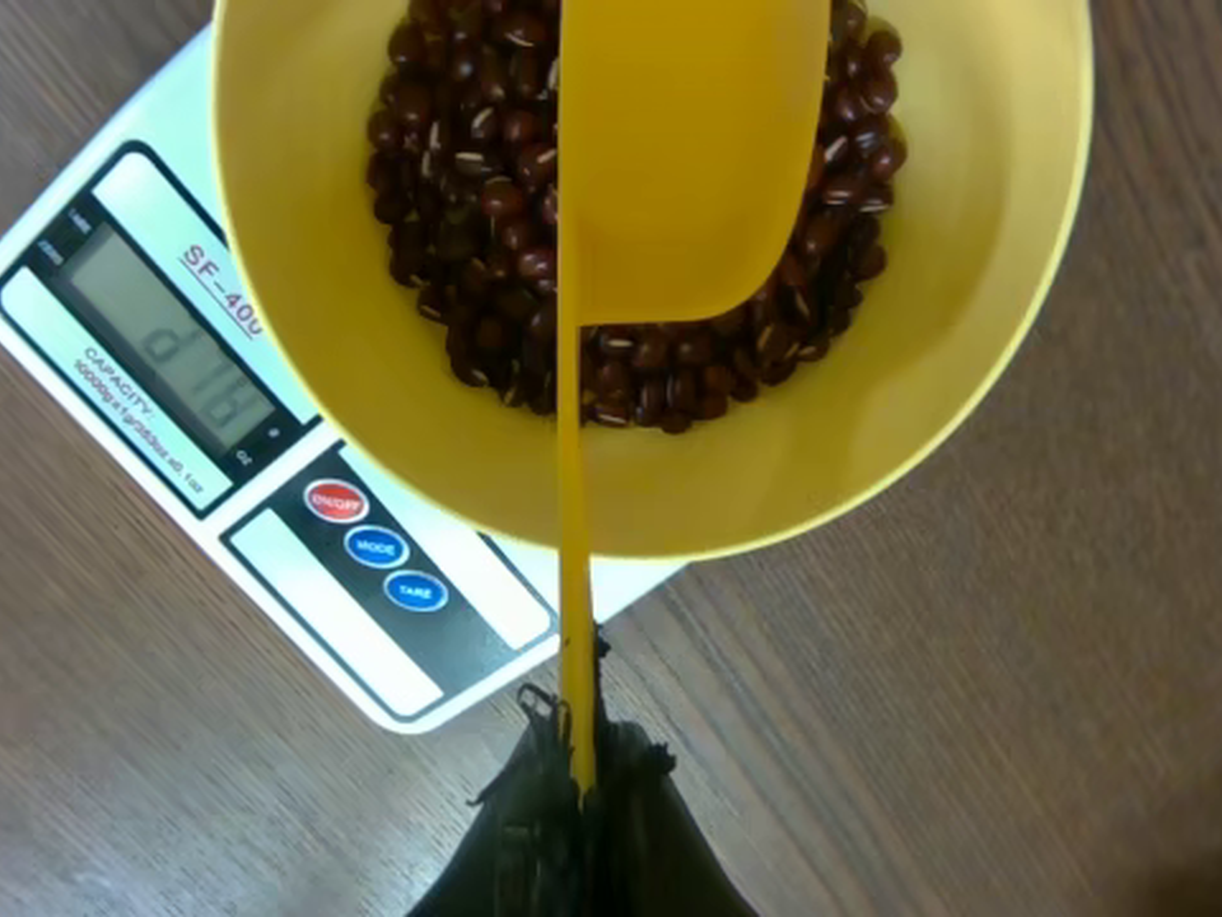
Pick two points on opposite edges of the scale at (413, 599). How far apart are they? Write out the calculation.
True size ~ 15.4 cm
Edge pixels: (82, 152), (451, 716)
Apparent size = sqrt((451 - 82)**2 + (716 - 152)**2) = 674 px
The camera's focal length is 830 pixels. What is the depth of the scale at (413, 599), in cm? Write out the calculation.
Depth = focal length * true size / apparent size = 830 * 15.4 / 674 = 19.0 cm
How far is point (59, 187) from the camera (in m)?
0.174
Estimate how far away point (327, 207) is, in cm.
13.9
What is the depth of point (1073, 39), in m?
0.108
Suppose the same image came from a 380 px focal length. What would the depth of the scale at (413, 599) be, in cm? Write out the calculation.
Depth = focal length * true size / apparent size = 380 * 15.4 / 674 = 8.7 cm
